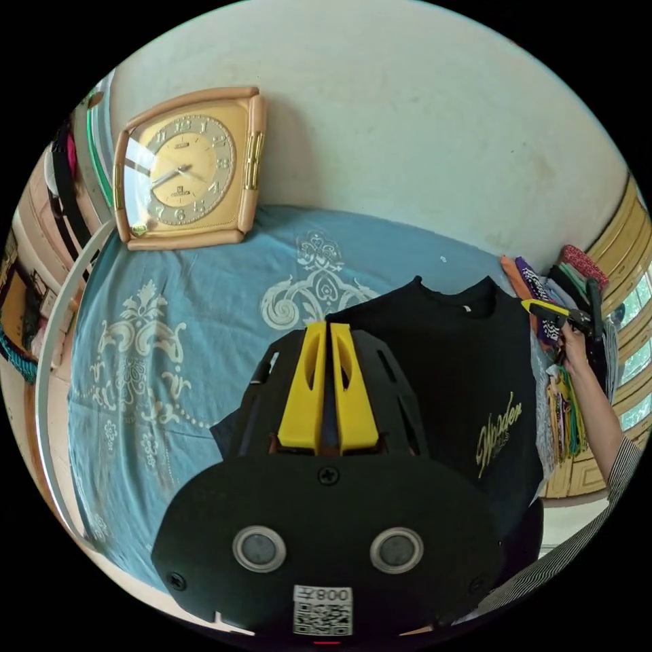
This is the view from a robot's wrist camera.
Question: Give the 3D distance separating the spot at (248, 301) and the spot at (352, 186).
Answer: 19.3 inches

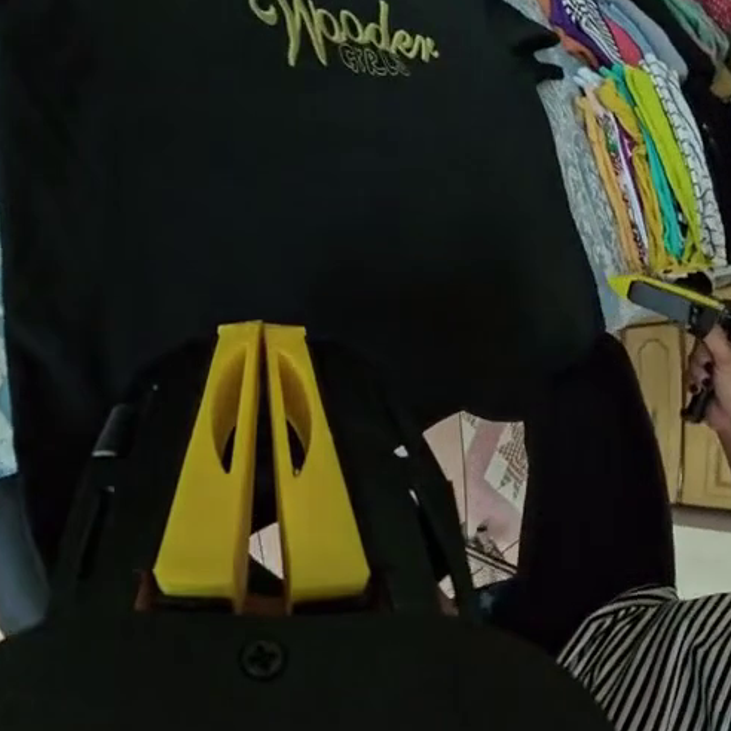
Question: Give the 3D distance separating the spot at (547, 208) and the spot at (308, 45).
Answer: 15.0 inches

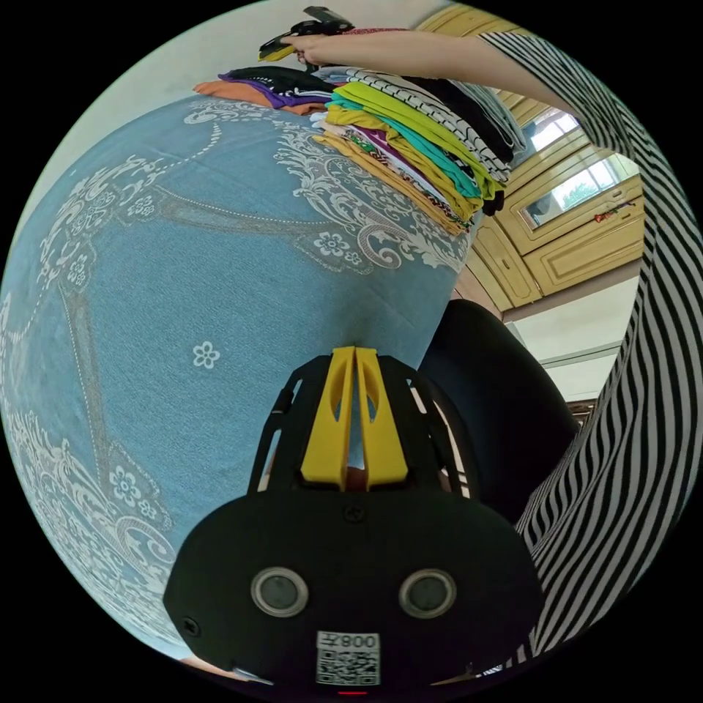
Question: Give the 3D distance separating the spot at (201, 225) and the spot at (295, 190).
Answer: 6.0 inches

